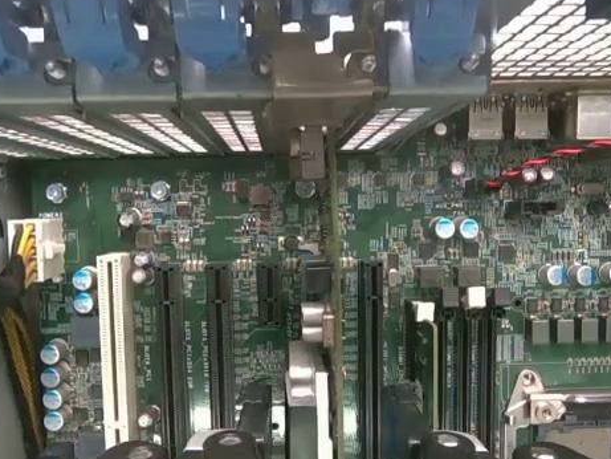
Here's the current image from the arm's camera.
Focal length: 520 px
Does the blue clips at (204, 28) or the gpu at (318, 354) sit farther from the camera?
gpu

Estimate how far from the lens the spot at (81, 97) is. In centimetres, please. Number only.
10.2

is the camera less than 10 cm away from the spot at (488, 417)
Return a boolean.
false

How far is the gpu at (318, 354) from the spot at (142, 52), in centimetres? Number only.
9.9

